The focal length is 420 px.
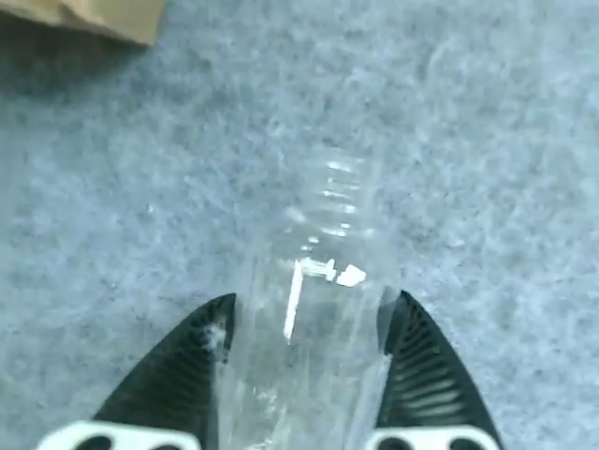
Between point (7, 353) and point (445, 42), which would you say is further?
point (7, 353)

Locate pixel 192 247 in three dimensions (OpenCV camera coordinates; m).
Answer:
(-0.035, 0.006, 0.127)

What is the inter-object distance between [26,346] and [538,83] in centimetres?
17.3

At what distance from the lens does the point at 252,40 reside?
0.367 ft

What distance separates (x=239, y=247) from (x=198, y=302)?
22 mm

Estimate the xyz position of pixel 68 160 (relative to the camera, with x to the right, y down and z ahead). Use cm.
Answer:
(-6.8, -1.8, 11.9)

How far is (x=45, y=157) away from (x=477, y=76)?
122 mm

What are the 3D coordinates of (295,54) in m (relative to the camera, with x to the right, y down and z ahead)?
(-0.004, -0.046, 0.113)

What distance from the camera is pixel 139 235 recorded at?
0.411 ft

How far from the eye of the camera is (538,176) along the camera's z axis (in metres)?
0.12

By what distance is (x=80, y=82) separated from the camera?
0.371ft

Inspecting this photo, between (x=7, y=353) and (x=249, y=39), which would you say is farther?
(x=7, y=353)

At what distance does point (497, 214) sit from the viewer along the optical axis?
127 millimetres

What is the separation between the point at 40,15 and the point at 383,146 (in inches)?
3.30

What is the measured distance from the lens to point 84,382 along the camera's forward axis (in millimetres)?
139

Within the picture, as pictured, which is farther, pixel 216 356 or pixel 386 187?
pixel 386 187

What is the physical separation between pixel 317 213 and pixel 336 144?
0.79 inches

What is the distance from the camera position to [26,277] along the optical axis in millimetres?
128

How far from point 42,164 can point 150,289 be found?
0.152 ft

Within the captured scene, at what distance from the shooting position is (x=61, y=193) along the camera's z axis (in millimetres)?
121

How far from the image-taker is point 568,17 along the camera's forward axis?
0.368 feet
